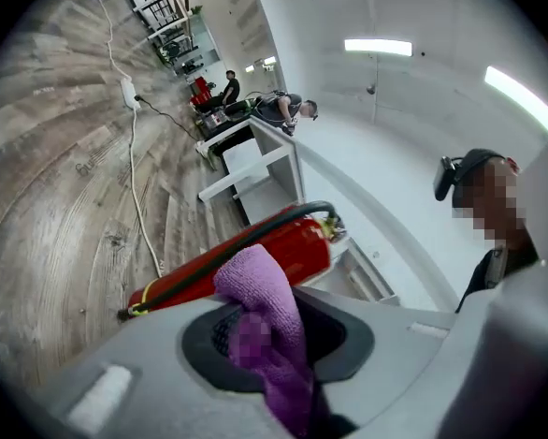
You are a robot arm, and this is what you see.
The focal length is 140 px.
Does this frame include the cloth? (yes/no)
Yes
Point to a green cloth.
I can't find the green cloth in this picture.
